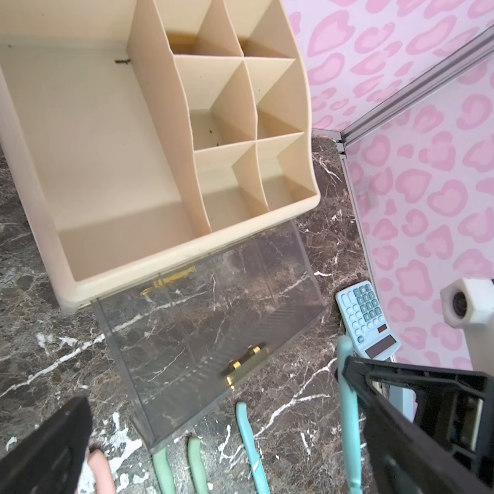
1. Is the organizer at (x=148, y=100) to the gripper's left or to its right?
left
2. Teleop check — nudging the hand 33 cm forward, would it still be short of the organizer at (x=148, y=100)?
no
